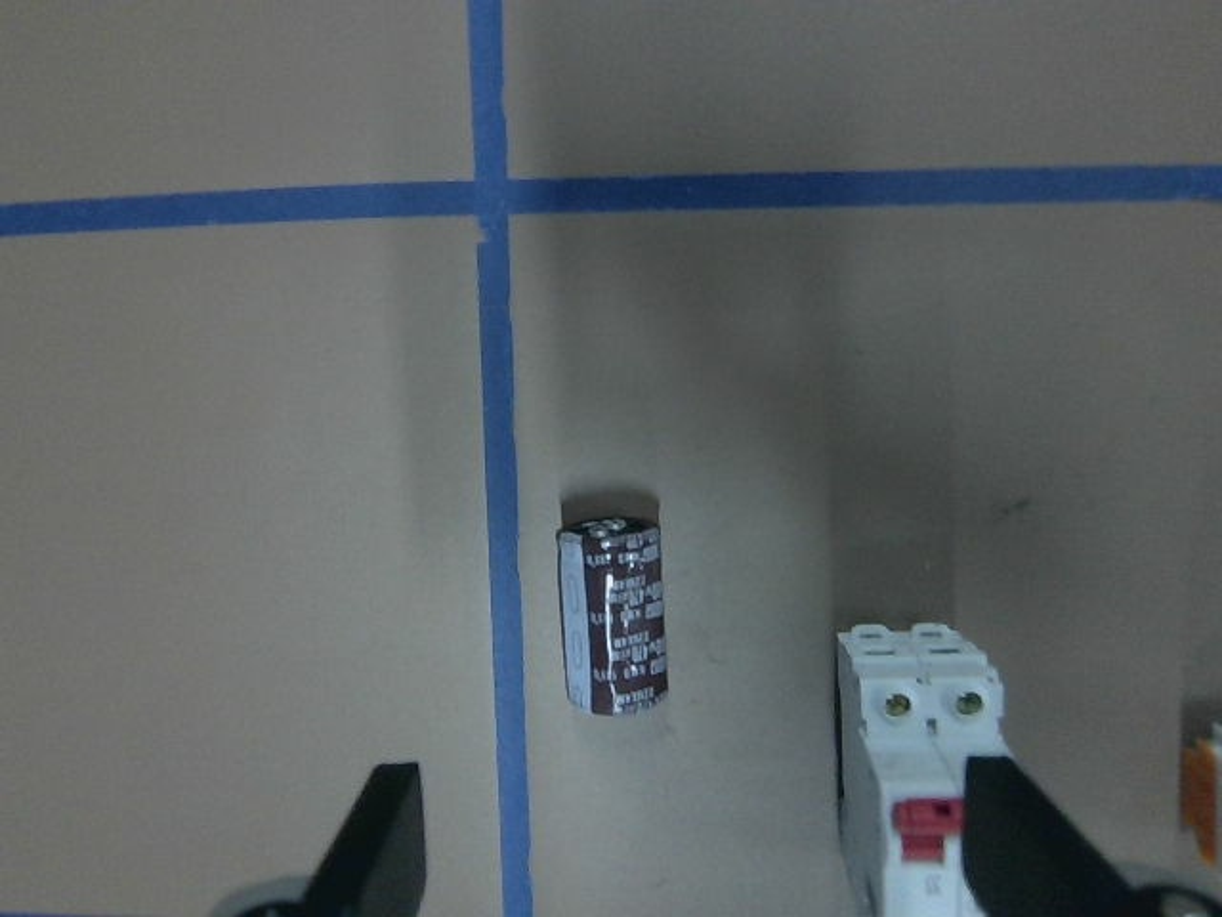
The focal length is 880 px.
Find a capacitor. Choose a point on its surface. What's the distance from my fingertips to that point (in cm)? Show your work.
Where the fingertips would meet: at (684, 779), depth ≈ 16.0 cm
Capacitor: at (613, 621), depth ≈ 24.3 cm
Ahead = object depth - fingertip depth = 24.3 - 16.0 = 8.3 cm
Right of the fingertips ≈ -1.3 cm
Down from the fingertips ≈ -1.3 cm
Straight-line distance = sqrt(ahead^2 + right^2 + down^2) = sqrt(8.3^2 + (-1.3)^2 + (-1.3)^2) = 8.5 cm
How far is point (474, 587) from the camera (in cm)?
27.5
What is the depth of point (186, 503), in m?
0.278
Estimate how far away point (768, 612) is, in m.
0.269
